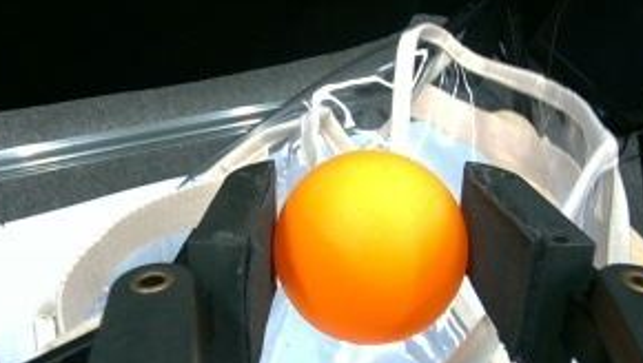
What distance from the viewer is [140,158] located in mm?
1170

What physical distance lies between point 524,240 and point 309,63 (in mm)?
1421

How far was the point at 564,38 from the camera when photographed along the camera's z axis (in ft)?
4.786

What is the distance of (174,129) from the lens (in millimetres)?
1223

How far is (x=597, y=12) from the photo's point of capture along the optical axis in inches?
53.31

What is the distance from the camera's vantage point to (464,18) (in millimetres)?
1342

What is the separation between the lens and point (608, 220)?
0.614 ft

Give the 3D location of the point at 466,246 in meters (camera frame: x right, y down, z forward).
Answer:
(0.029, 0.013, 0.095)

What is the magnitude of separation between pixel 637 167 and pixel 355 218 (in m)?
1.610

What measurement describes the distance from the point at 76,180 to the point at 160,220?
105.0 centimetres

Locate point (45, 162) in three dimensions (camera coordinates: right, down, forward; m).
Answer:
(-0.639, -0.044, 1.122)

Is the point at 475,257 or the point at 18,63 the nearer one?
the point at 475,257

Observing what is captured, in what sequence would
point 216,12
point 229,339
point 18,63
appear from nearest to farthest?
point 229,339, point 18,63, point 216,12

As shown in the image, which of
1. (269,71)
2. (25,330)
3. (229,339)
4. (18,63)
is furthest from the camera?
(269,71)

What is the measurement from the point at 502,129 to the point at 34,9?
3.370 ft

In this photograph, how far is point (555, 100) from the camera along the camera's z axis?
0.849ft

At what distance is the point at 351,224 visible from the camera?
0.286ft

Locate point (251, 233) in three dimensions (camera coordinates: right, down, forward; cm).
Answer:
(-1.1, 0.8, 7.4)

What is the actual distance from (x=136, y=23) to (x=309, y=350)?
1028mm

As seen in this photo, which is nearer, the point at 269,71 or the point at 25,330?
the point at 25,330

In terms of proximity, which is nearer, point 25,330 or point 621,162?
point 25,330

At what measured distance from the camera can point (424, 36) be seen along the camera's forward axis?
0.985 ft

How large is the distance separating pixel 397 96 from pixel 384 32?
52.00 inches
